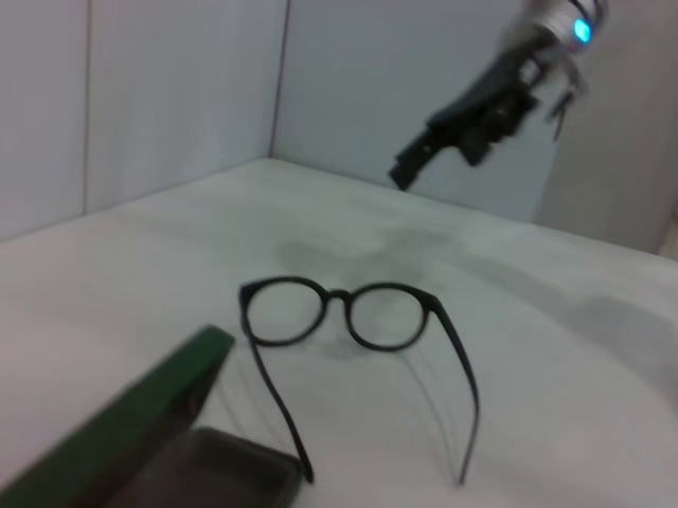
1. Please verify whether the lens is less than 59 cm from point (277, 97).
Nope.
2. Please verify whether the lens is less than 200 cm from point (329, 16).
Yep.
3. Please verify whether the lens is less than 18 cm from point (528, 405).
Nope.
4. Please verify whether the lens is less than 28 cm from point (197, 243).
Nope.
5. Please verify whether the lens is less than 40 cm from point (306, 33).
Nope.
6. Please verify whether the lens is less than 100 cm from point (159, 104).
Yep.
